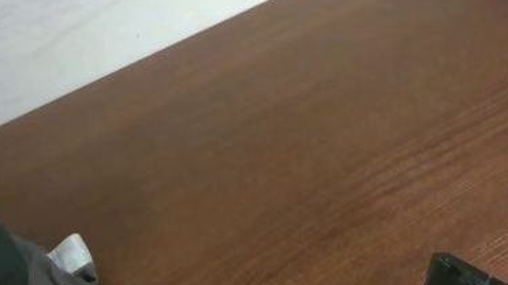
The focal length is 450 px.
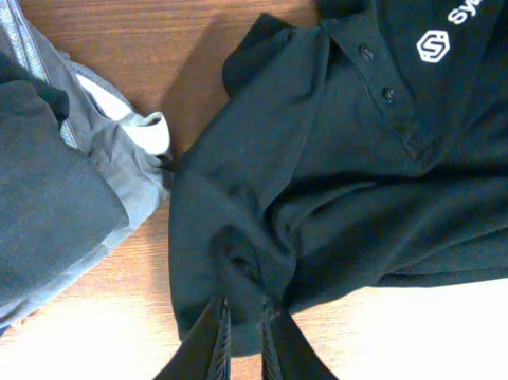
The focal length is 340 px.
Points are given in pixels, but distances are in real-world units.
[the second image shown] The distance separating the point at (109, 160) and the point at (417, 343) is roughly 29.8 centimeters.
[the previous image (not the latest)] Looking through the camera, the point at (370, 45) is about 49.1 centimeters away.
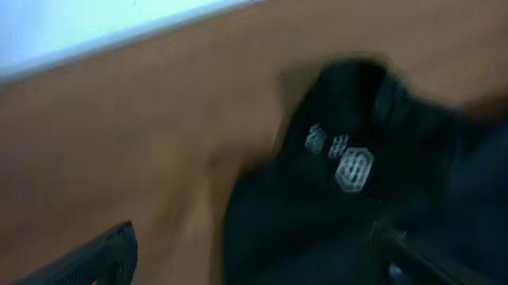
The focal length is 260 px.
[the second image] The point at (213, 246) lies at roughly 26.0 centimeters from the camera.
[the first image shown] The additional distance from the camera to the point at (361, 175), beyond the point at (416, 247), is 5.8 centimeters.
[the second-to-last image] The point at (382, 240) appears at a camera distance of 27.1 centimeters.
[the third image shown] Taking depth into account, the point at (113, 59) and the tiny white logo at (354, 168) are 18.5 centimeters apart.
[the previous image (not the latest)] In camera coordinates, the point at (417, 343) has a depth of 30.0 centimeters.
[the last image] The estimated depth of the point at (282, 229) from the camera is 16.3 centimeters.
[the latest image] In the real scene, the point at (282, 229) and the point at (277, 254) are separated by 1.5 centimeters, point to point.
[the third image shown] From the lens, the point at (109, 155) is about 16.5 centimeters away.
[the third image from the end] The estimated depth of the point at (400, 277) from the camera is 27.4 centimeters.
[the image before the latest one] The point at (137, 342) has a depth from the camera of 29.4 centimeters.
